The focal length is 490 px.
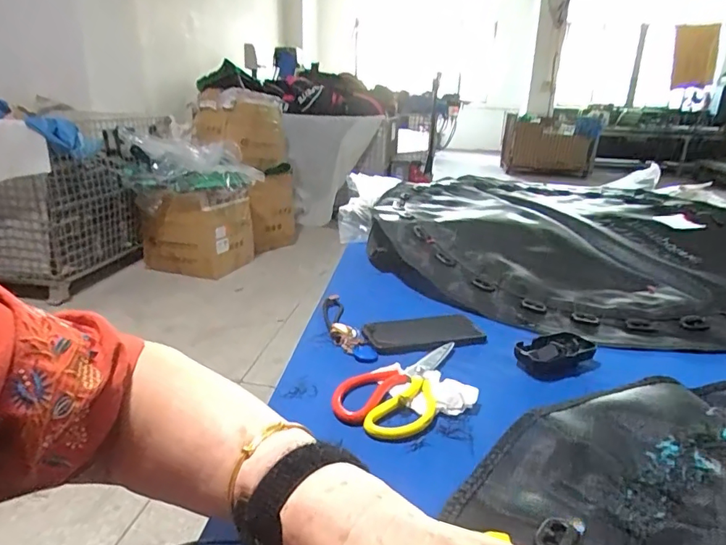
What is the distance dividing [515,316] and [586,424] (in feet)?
0.979

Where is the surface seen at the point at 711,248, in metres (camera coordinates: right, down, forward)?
(0.744, -0.051, 1.045)

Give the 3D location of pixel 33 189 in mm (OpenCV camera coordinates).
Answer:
(-1573, -397, 2338)

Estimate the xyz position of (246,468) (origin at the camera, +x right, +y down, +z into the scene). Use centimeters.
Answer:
(-6.3, 10.6, 26.4)

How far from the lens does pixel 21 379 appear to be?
0.826ft

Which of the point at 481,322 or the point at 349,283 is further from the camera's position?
the point at 349,283

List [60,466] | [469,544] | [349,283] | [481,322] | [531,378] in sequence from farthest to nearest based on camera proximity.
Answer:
1. [349,283]
2. [481,322]
3. [531,378]
4. [60,466]
5. [469,544]

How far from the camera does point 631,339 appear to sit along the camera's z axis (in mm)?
723

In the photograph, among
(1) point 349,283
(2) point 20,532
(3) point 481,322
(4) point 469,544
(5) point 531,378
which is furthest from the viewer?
(2) point 20,532

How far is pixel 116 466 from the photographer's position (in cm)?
33.4

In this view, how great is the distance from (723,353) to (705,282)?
0.275 m

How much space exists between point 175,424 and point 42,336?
8.8cm

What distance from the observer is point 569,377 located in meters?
0.607

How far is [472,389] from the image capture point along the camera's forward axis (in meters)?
0.542

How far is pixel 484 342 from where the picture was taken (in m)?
0.682

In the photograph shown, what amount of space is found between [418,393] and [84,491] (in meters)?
1.219

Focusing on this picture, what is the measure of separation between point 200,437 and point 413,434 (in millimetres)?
261

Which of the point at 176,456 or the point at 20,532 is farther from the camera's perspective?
the point at 20,532

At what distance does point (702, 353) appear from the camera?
27.01 inches

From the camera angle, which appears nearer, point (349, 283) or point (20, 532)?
point (349, 283)

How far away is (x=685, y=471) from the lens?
430 millimetres

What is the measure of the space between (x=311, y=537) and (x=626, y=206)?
1.349 metres

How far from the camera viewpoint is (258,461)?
26.6 cm
